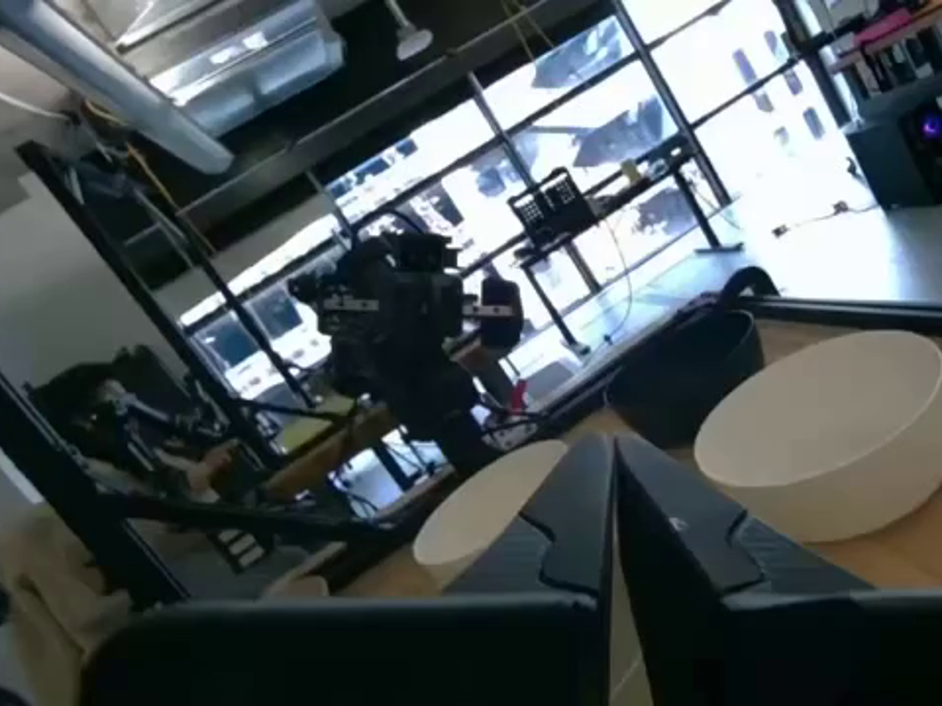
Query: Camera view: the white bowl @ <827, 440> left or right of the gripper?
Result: Right.
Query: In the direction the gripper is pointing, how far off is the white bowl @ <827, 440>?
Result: 0.31 m.
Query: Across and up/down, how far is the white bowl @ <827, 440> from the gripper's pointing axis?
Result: Right: 0.18 m and down: 0.16 m.
